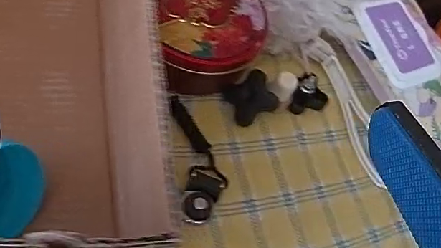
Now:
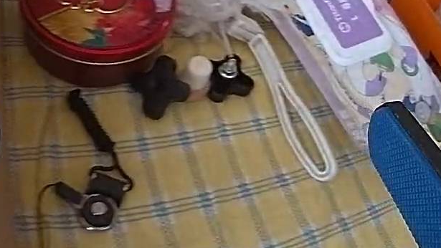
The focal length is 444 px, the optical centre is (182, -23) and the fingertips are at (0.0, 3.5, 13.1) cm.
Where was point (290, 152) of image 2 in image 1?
[356, 161]
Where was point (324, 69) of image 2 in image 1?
[386, 90]
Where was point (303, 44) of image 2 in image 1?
[368, 67]
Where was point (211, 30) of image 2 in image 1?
[292, 49]
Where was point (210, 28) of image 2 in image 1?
[292, 47]
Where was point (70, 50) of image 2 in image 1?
[179, 59]
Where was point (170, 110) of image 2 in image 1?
[257, 119]
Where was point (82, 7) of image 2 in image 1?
[190, 21]
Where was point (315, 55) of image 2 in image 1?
[378, 77]
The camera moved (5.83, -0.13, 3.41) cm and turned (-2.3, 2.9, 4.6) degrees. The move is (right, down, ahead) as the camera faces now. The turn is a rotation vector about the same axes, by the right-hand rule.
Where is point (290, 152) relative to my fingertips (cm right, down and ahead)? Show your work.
Same point in image 1: (356, 161)
Lens distortion: too large to triangulate
Depth by eye ≈ 29.8 cm
Right of the camera ≈ 7.8 cm
Down from the camera ≈ 12.8 cm
From the fingertips = (right, down, depth) − fingertips = (7.8, 12.8, 29.8) − (0.0, 3.5, 13.1) = (7.8, 9.3, 16.7) cm
Would closing now pinch that exact spot? no
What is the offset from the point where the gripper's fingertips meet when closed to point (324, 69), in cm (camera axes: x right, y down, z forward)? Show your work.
Same point in image 1: (386, 90)
Lens distortion: too large to triangulate
Depth by eye ≈ 33.9 cm
Right of the camera ≈ 11.4 cm
Down from the camera ≈ 7.4 cm
From the fingertips = (right, down, depth) − fingertips = (11.4, 7.4, 33.9) − (0.0, 3.5, 13.1) = (11.4, 3.9, 20.8) cm
Would closing now pinch that exact spot? no
